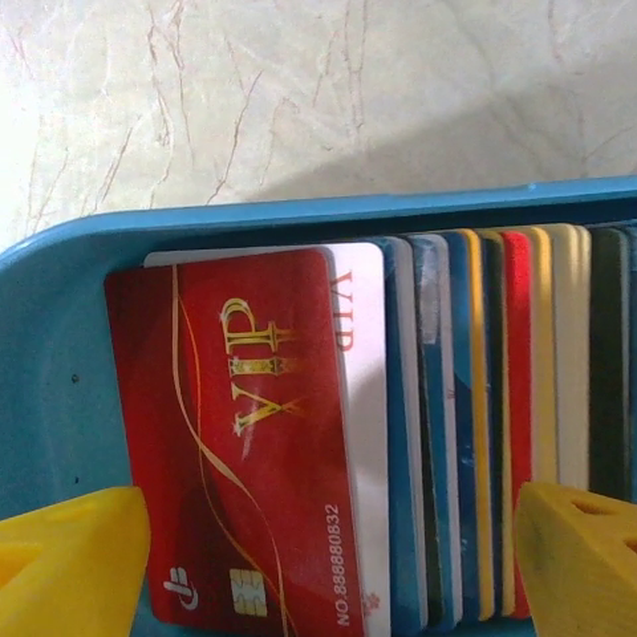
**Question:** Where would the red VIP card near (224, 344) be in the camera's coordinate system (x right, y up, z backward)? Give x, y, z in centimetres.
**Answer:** (-2.0, -0.5, -10.5)

